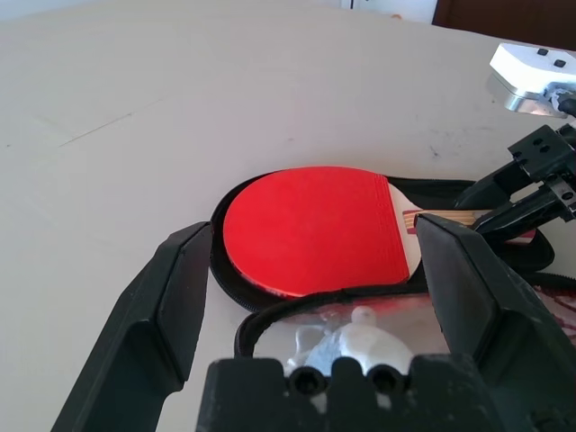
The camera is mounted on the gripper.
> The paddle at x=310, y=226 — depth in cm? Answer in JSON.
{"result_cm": 30}
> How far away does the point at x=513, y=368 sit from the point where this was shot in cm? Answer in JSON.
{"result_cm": 7}
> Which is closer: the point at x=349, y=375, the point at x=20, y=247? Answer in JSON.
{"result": "point at x=349, y=375"}
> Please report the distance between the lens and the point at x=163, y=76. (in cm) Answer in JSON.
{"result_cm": 53}
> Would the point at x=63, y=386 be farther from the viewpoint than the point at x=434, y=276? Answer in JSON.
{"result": true}
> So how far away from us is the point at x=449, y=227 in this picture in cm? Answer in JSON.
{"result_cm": 10}
